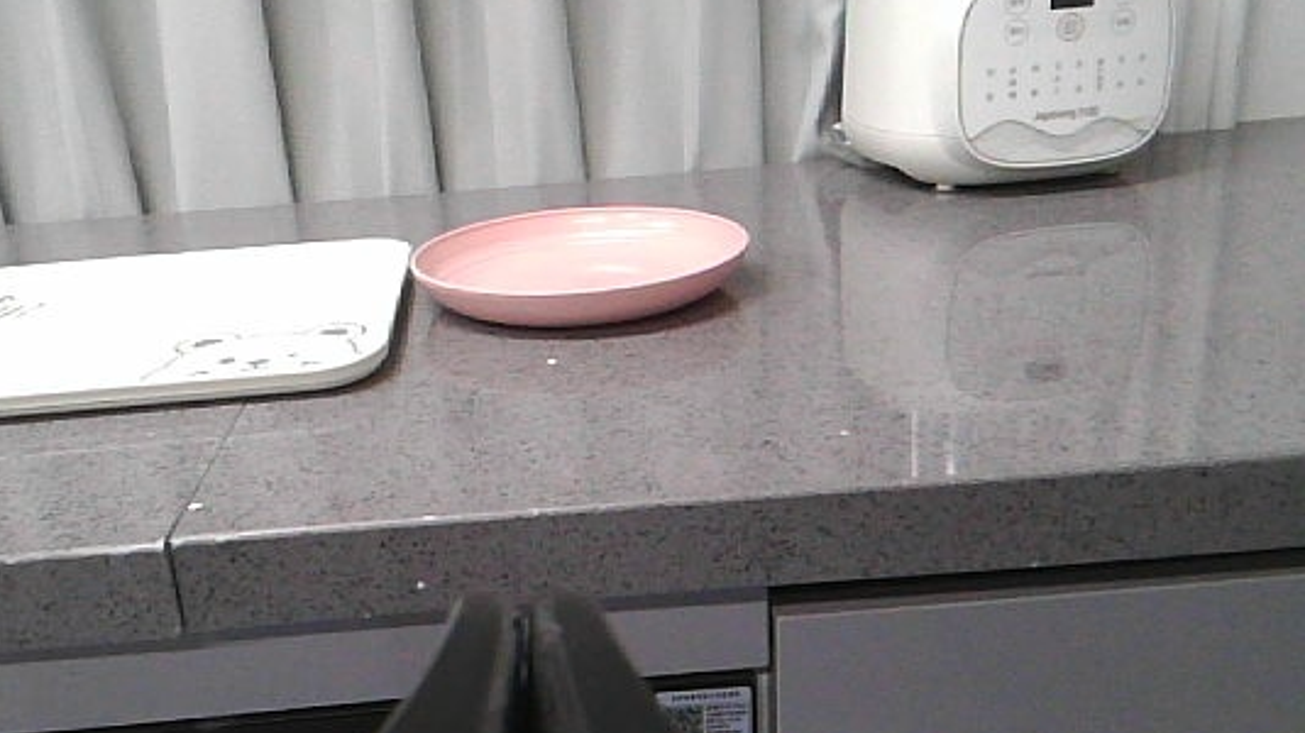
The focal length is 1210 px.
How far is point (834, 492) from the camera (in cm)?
45.4
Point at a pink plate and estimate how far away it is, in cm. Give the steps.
Location: (582, 262)
Edges: (417, 277), (744, 257)
Span in pixels = sqrt((744 - 417)**2 + (277 - 257)**2) = 328 px
Actual span ~ 18.9 cm
Distance = focal length * actual span / span in pixels = 1210 * 18.9 / 328 = 69.7 cm
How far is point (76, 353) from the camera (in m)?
0.670
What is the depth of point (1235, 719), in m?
0.504
